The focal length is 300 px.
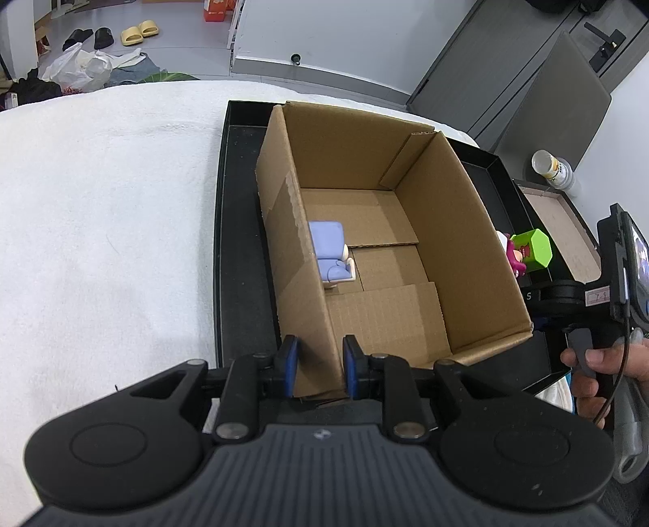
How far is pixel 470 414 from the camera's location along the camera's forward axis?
59 millimetres

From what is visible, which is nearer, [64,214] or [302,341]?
[302,341]

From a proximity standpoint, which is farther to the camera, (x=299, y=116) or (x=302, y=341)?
(x=299, y=116)

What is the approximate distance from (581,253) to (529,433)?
2.633ft

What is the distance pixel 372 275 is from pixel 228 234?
13.1 centimetres

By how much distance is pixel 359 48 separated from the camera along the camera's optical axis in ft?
3.609

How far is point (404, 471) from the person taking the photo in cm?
4.6

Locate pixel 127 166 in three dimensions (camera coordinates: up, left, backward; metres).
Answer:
(0.107, 0.193, -0.243)

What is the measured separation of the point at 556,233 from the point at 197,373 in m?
0.737

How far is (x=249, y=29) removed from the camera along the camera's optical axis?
94.5 centimetres

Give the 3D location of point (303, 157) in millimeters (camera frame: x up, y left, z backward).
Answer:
(101, 15, -251)

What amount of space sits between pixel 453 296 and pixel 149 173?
308 mm

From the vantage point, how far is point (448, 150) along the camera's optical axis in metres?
0.243

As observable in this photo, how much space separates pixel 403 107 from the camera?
55.80 inches

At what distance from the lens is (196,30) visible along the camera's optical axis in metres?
1.188

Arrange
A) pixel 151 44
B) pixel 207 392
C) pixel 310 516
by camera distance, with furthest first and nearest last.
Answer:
pixel 151 44 > pixel 207 392 > pixel 310 516

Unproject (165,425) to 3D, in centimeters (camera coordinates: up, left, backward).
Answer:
(-3.4, 3.5, -5.5)

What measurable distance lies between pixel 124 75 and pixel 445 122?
4.782ft

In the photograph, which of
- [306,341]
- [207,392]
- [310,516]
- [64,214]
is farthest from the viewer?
[64,214]

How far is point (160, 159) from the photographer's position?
25.8cm

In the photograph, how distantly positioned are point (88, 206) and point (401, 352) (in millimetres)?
308

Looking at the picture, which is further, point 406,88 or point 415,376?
point 406,88

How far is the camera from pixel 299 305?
16.7cm
